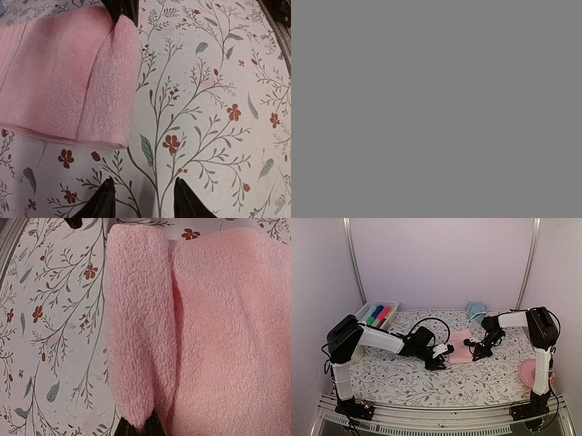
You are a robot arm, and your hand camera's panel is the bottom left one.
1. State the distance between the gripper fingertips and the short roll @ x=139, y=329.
55 mm
